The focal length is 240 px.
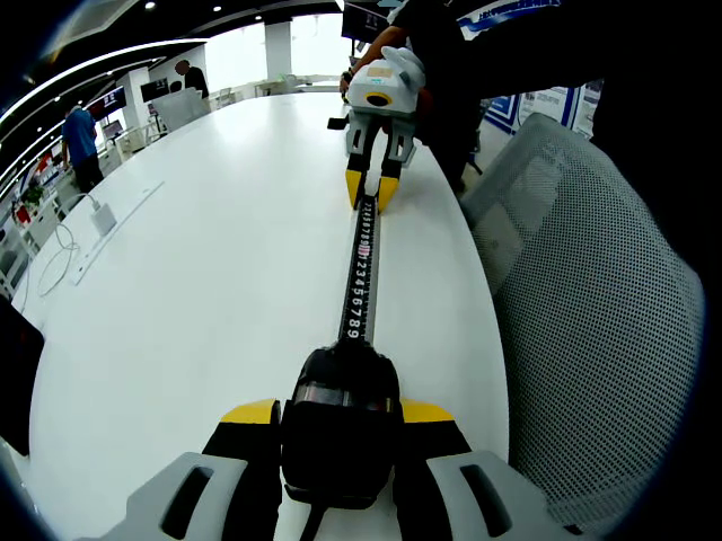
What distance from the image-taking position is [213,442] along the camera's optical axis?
0.206 ft

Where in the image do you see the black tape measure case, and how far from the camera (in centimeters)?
(341, 416), 7.9 centimeters

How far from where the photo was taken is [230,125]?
654 millimetres

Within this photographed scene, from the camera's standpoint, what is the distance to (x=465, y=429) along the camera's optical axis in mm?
139

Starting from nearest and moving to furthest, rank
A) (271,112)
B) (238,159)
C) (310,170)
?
1. (310,170)
2. (238,159)
3. (271,112)

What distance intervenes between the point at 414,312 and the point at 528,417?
153 millimetres

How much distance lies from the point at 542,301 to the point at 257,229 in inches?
12.78

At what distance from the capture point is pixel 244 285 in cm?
21.3

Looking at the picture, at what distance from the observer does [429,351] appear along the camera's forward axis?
0.180m

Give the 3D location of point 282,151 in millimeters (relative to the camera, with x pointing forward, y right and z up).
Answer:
(429, -138, 275)

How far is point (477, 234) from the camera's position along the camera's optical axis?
30.9 centimetres

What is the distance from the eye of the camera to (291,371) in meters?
0.166

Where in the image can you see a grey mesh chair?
(587, 327)

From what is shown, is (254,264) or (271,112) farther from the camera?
(271,112)

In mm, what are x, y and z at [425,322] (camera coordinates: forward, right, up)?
(196, 66, -33)

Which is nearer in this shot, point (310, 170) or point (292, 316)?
point (292, 316)

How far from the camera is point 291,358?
0.173m

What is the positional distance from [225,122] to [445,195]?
3.039ft

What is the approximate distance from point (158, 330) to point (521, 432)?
1.159 ft
